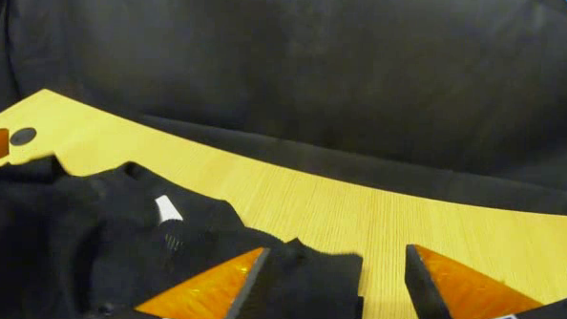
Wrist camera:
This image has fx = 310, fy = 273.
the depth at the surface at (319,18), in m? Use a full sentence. The camera sees the surface at (319,18) at a depth of 0.388 m.
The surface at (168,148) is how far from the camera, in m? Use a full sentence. From the viewpoint of this photo, the surface at (168,148) is 0.413 m away.
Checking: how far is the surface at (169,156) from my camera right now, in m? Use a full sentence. Seen from the camera, the surface at (169,156) lies at a depth of 0.398 m.
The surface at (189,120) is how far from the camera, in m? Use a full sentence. Looking through the camera, the surface at (189,120) is about 0.535 m away.
